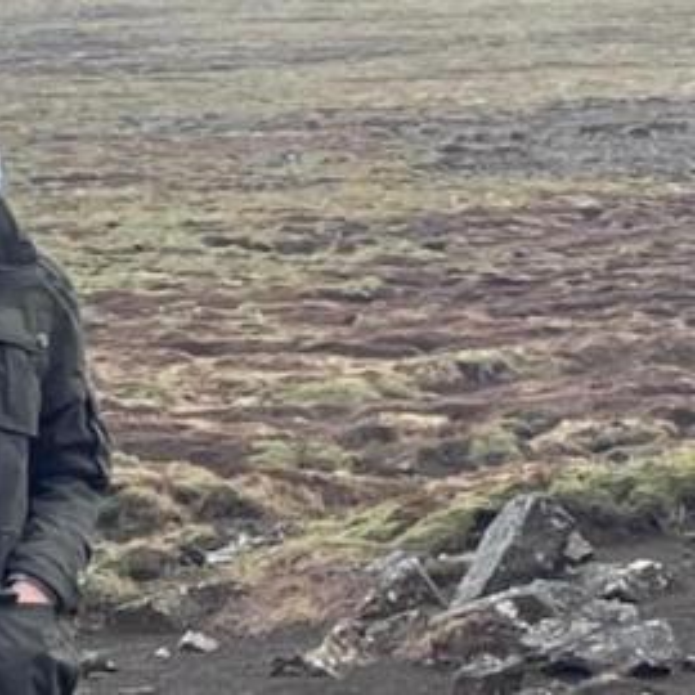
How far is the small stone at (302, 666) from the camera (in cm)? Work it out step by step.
Endpoints: (269, 672), (328, 672)
True size ~ 34.5 cm
Size in the image = 328 - 269 = 59 px
Focal length ~ 2510 px
Depth = focal length * true size / size in the image = 2510 * 34.5 / 59 = 1467.7 cm
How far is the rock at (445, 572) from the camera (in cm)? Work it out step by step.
Endpoints: (424, 566), (468, 566)
True size ~ 28.8 cm
Size in the image = 468 - 424 = 44 px
Depth = focal length * true size / size in the image = 2510 * 28.8 / 44 = 1642.9 cm
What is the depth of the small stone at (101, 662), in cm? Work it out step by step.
Endpoints: (79, 669), (117, 664)
True size ~ 23.6 cm
Size in the image = sqrt((117 - 79)**2 + (669 - 664)**2) = 38 px
Depth = focal length * true size / size in the image = 2510 * 23.6 / 38 = 1558.8 cm
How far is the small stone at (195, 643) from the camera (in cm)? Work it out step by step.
Endpoints: (176, 641), (219, 646)
True size ~ 26.9 cm
Size in the image = sqrt((219 - 176)**2 + (646 - 641)**2) = 43 px
Depth = focal length * true size / size in the image = 2510 * 26.9 / 43 = 1570.2 cm
